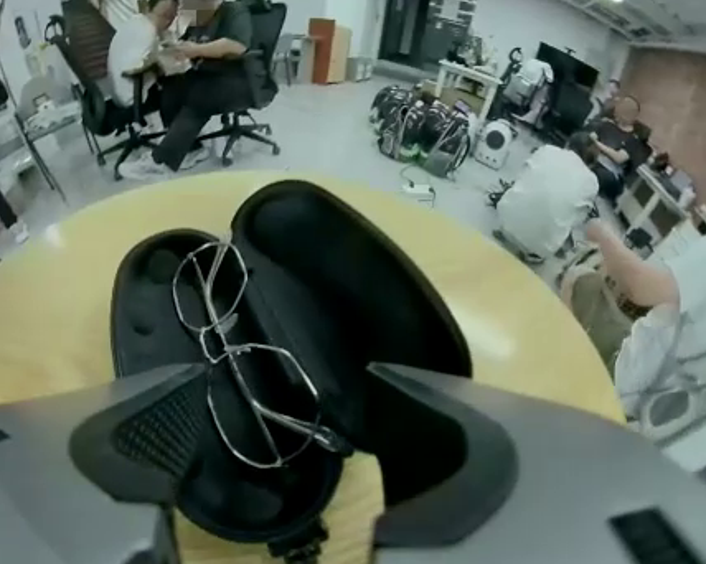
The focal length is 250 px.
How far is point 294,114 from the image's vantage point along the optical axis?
6.892 feet

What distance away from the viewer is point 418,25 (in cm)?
339.8

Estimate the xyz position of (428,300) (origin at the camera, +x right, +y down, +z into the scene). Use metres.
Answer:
(0.039, 0.010, 0.134)

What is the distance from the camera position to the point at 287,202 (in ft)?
0.491

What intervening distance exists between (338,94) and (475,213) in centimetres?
249.0

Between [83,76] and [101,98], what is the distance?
20.7 centimetres

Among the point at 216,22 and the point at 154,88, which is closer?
the point at 216,22

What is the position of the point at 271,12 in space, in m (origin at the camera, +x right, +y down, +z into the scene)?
(-0.360, -1.554, 0.886)

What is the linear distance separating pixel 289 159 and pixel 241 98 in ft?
1.830

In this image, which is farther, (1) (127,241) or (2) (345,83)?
(2) (345,83)

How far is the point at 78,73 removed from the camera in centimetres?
53.5

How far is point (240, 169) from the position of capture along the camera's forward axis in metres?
1.380

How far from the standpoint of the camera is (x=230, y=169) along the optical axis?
1359mm

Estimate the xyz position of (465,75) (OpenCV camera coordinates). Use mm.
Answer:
(1176, -1818, 1847)

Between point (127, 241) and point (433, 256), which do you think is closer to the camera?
point (127, 241)

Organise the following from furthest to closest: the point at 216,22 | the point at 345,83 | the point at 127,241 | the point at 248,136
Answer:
1. the point at 345,83
2. the point at 248,136
3. the point at 216,22
4. the point at 127,241

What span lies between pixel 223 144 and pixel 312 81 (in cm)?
256.8

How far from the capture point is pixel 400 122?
5.440ft

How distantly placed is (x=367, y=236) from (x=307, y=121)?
2.460 meters

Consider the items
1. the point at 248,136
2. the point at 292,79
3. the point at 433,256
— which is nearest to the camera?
the point at 433,256

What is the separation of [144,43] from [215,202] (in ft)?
5.488

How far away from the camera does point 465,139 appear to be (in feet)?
5.392

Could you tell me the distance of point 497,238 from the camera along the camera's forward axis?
1.560 meters
